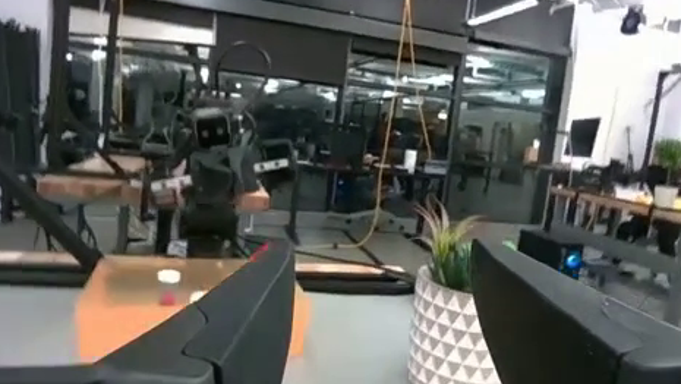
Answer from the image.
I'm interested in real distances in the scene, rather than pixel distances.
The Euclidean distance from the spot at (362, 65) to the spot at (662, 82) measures 2.55 m.
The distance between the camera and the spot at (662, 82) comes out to 3.60 m.
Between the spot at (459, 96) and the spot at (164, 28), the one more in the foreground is the spot at (164, 28).
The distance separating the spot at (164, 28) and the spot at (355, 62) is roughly 1.77 m.
